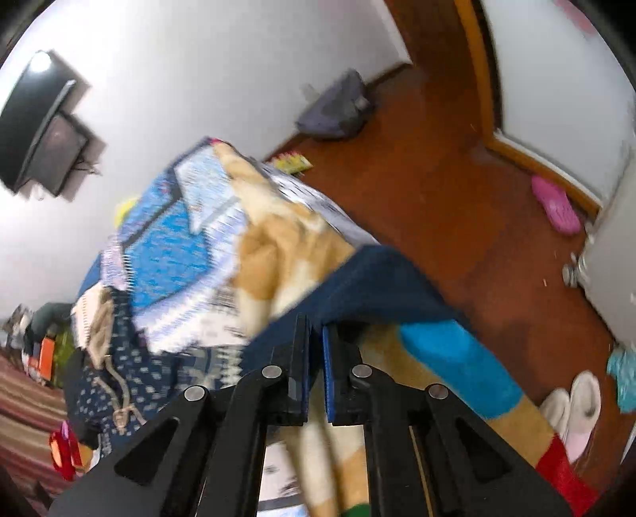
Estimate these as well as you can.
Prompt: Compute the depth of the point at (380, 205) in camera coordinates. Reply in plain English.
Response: Close to 91.6 centimetres.

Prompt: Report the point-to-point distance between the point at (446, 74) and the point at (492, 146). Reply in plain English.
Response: Looks like 91.4 centimetres.

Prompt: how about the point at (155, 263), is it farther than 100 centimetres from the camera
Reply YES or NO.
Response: NO

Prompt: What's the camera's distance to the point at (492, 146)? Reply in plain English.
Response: Close to 69.9 centimetres.

